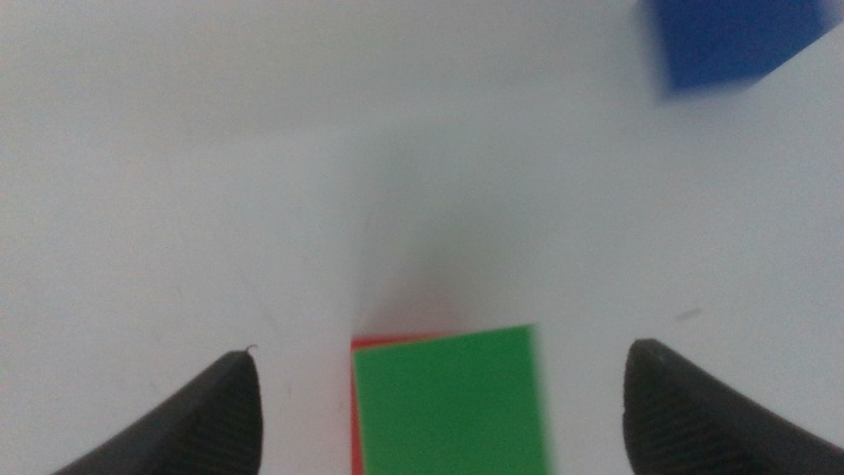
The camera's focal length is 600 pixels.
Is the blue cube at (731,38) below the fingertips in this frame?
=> no
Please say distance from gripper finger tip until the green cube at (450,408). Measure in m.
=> 0.050
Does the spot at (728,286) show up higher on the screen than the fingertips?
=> yes
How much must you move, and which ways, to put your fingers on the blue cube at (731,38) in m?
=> right: 0.121, up: 0.056, forward: 0.153
